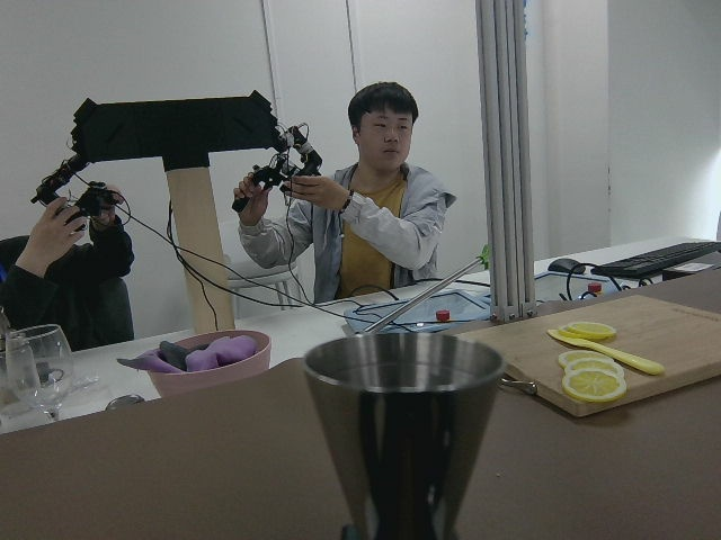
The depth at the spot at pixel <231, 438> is 0.54m.
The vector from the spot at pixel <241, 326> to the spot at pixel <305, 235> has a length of 0.43m.
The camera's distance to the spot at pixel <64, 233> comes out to 1.14m.
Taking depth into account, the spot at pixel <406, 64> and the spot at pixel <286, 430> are 2.52m apart.
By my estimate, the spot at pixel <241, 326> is 1.31m from the camera.
